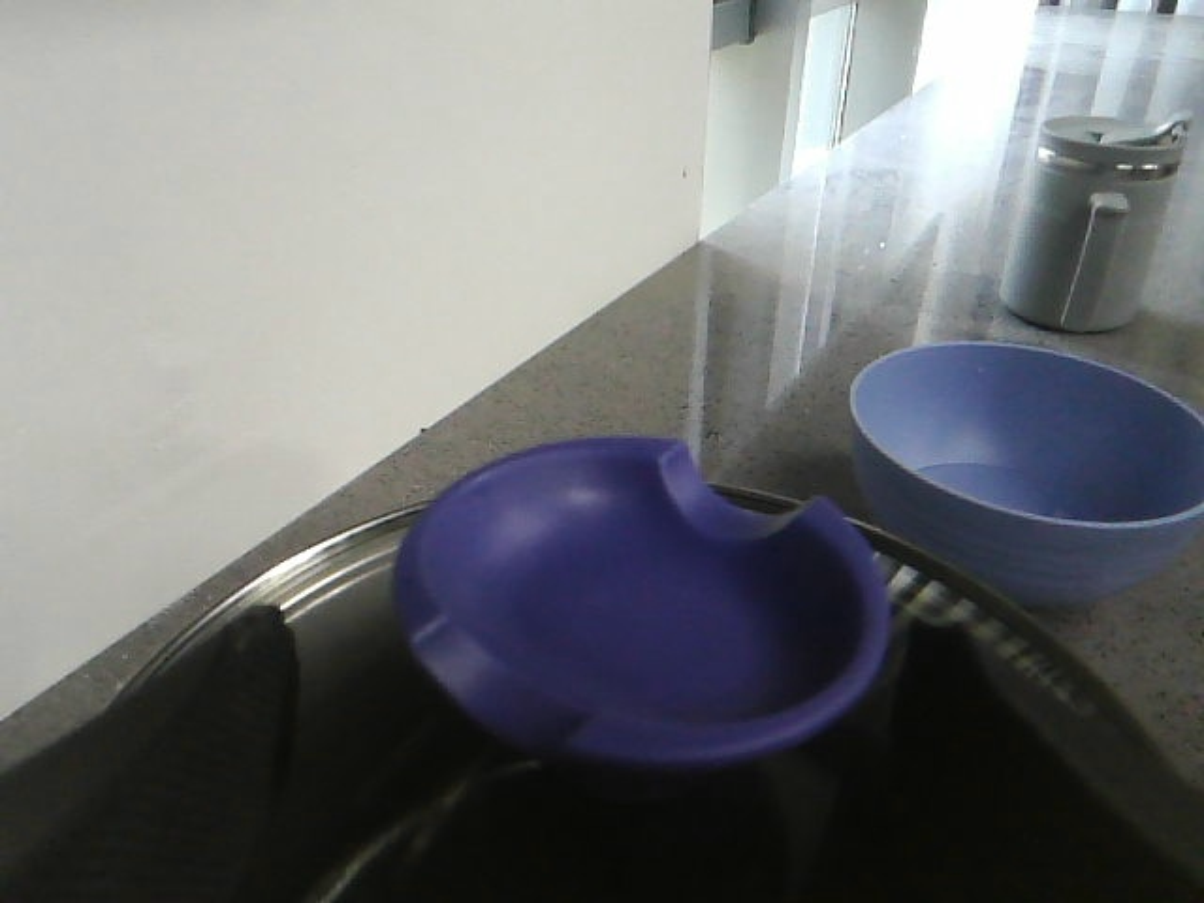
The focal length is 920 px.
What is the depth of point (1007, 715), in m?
0.091
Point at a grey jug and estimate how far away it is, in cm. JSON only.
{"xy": [1101, 179], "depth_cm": 56.8}
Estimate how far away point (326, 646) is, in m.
0.193
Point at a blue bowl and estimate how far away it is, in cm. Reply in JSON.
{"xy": [625, 619], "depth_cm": 12.8}
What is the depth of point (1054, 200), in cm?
58.7
